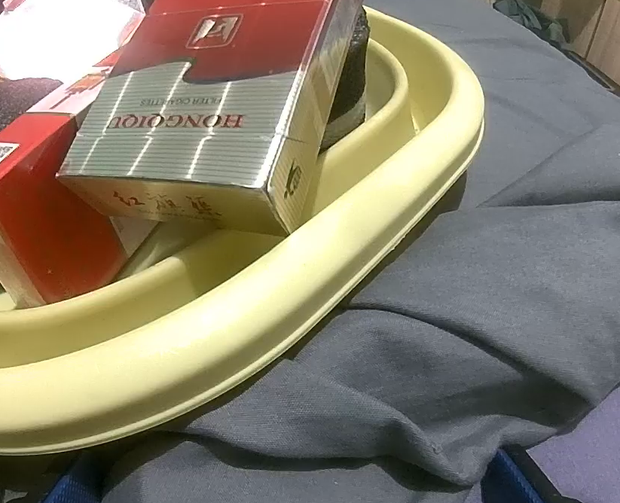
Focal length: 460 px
**Question:** Tell me whether pixel [219, 116] is closer to the camera than pixel [462, 8].
(A) Yes
(B) No
**Answer:** A

**Question:** From where this photo was taken, how far away is pixel [490, 281]?
(A) 0.06 meters
(B) 0.11 meters
(C) 0.04 meters
**Answer:** B

**Question:** distance camera pixel [353, 358]
(A) 0.22 meters
(B) 0.10 meters
(C) 0.15 meters
(D) 0.33 meters
**Answer:** B

**Question:** Which one is farther, camera-wise: pixel [539, 342] or pixel [565, 194]?
(A) pixel [539, 342]
(B) pixel [565, 194]
**Answer:** B

**Question:** Estimate how far from the lens pixel [167, 479] is.
(A) 0.06 meters
(B) 0.09 meters
**Answer:** B

